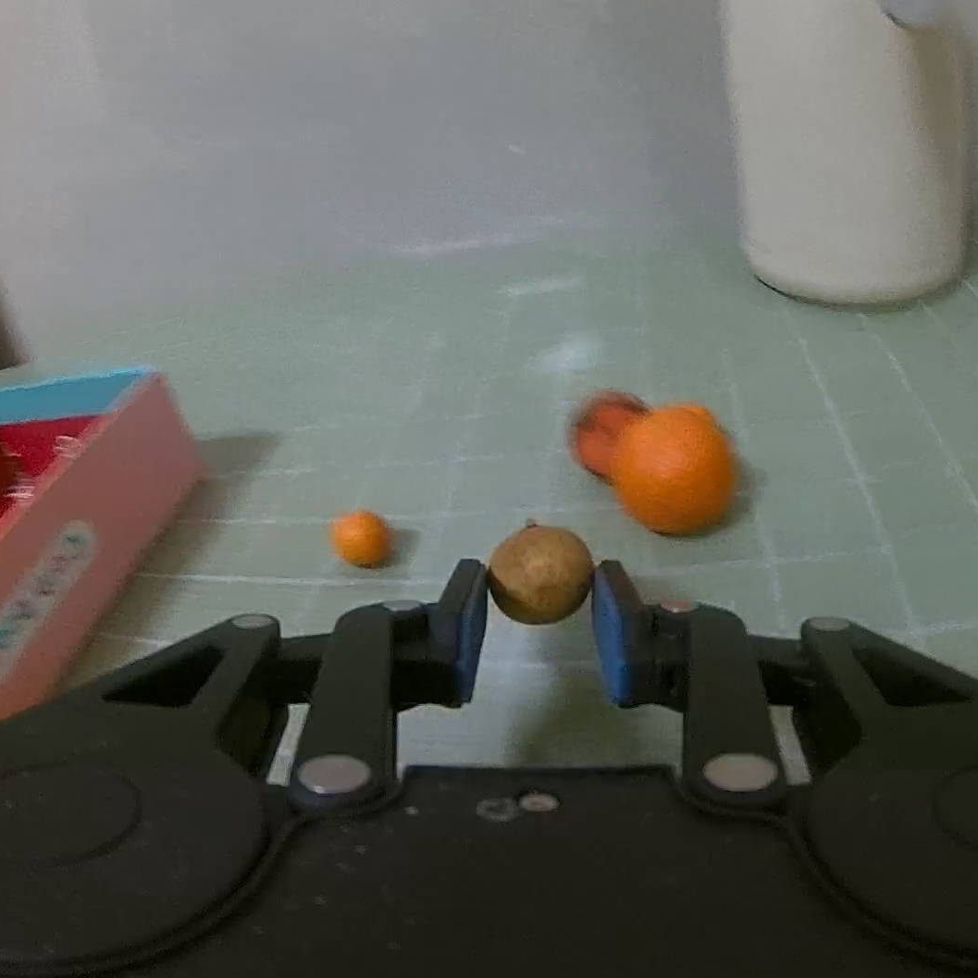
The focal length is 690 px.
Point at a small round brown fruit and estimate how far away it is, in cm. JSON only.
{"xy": [539, 571], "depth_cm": 12.4}
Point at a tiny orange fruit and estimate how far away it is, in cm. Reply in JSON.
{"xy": [361, 538], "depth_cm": 21.9}
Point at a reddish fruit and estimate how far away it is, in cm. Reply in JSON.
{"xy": [601, 430], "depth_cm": 23.0}
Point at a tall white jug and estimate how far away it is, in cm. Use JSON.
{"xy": [849, 92], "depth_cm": 26.4}
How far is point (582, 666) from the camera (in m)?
0.18
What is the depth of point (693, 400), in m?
0.28
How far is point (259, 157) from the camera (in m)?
0.46
